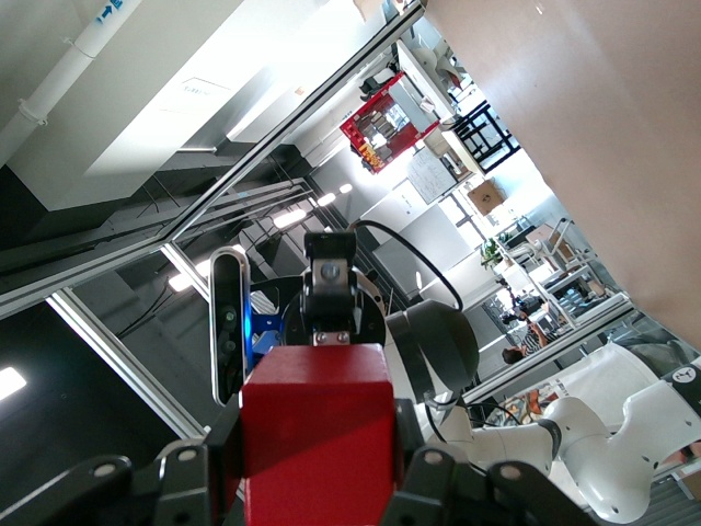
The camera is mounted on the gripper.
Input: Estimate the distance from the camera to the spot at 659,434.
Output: about 0.761 m
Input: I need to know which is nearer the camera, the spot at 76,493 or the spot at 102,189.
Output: the spot at 76,493
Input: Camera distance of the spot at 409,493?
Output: about 0.095 m
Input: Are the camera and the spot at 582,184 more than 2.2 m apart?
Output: no
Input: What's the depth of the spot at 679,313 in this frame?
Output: about 1.037 m
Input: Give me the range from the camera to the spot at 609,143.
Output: about 0.736 m
